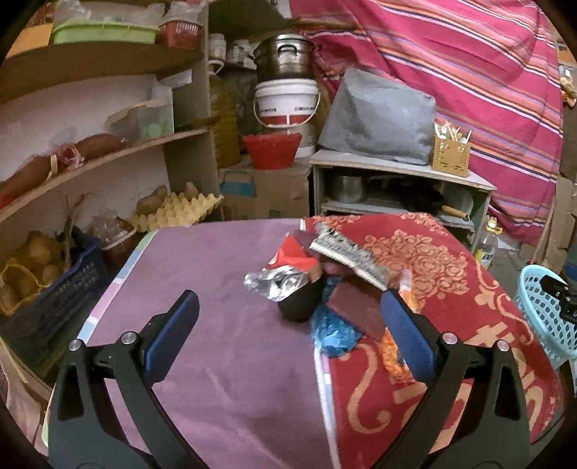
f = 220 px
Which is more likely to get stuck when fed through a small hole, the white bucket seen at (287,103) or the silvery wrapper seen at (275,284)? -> The white bucket
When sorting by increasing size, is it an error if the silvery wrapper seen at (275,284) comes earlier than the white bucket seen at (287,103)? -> No
